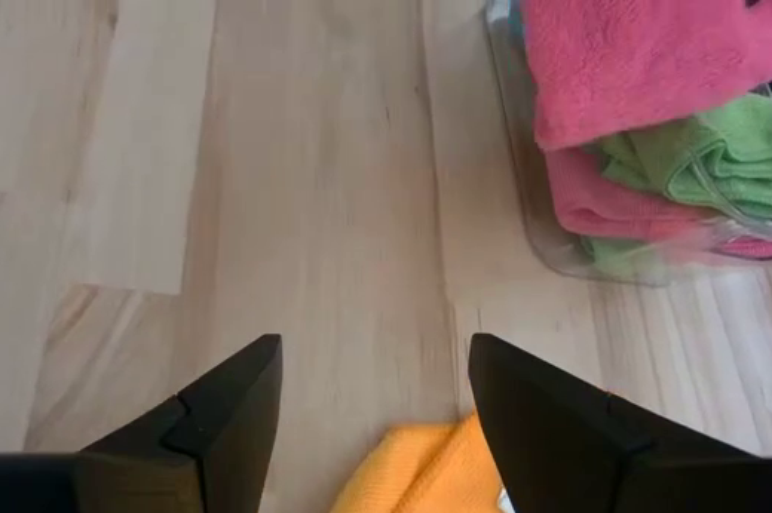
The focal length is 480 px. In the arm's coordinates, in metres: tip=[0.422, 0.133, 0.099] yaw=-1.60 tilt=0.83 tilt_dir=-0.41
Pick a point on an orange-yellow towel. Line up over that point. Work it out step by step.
Orange-yellow towel: pixel (431, 482)
Spot straight below the gripper: (261, 405)
Gap right in the image: about 0.082 m
Gap up in the image: about -0.032 m
Image right, in the arm's axes = (cos(yaw), sin(yaw)) = (cos(-1.60), sin(-1.60)) = (-0.029, -1.000)
Image up, in the arm's axes = (-sin(yaw), cos(yaw)) = (1.000, -0.029)
Move = gap right * image right + gap up * image up = 0.082 * (-0.029, -1.000) + (-0.032) * (1.000, -0.029) = (-0.034, -0.081) m
Goal = tip + move = (0.422, 0.133) + (-0.034, -0.081) = (0.388, 0.052) m
Length of the move = sqrt((-0.034)^2 + (-0.081)^2) = 0.088 m
Lined up to begin with (within 0.02 m)? 0.088 >= 0.02, so no
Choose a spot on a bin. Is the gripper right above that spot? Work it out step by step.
Bin: pixel (536, 223)
Spot straight below the gripper: (261, 405)
Gap right in the image: about 0.178 m
Gap up in the image: about 0.126 m
Image right, in the arm's axes = (cos(yaw), sin(yaw)) = (cos(-1.60), sin(-1.60)) = (-0.029, -1.000)
Image up, in the arm's axes = (-sin(yaw), cos(yaw)) = (1.000, -0.029)
Move = gap right * image right + gap up * image up = 0.178 * (-0.029, -1.000) + 0.126 * (1.000, -0.029) = (0.121, -0.182) m
Goal = tip + move = (0.422, 0.133) + (0.121, -0.182) = (0.543, -0.049) m
Length of the move = sqrt(0.121^2 + (-0.182)^2) = 0.219 m
Lined up (within 0.02 m)? 0.219 >= 0.02, so no
